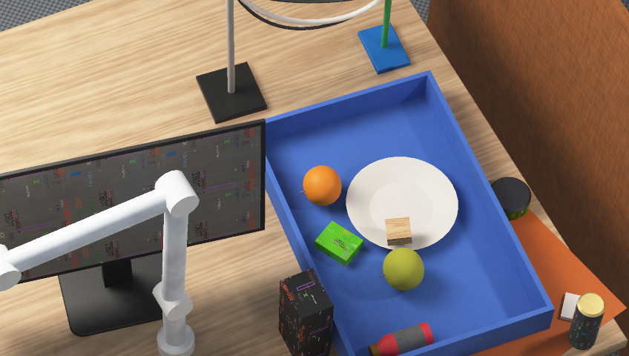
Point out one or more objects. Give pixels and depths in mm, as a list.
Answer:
- can [512,196]: 3749 mm

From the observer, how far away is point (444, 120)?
384.0 cm

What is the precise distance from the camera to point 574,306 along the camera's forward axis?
3.642 m

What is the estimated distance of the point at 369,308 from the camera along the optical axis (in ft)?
11.926

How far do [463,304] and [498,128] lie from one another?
0.952m

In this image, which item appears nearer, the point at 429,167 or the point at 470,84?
the point at 429,167

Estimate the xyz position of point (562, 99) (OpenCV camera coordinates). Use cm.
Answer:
(53.8, -17.0, 410.2)

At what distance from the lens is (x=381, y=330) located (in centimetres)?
360.9

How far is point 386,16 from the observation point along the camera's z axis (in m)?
3.886

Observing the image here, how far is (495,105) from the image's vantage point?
4.483 meters

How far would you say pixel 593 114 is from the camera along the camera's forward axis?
397.8cm

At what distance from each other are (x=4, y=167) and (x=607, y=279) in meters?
1.368

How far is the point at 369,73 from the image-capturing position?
395.7 centimetres

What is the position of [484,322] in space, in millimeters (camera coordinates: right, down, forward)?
(326, 276, 3625)

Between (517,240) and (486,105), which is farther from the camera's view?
(486,105)

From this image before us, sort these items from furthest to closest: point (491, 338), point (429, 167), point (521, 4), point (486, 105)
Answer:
point (486, 105), point (521, 4), point (429, 167), point (491, 338)

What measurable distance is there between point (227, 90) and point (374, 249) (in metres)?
0.479

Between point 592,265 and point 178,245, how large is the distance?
4.376ft
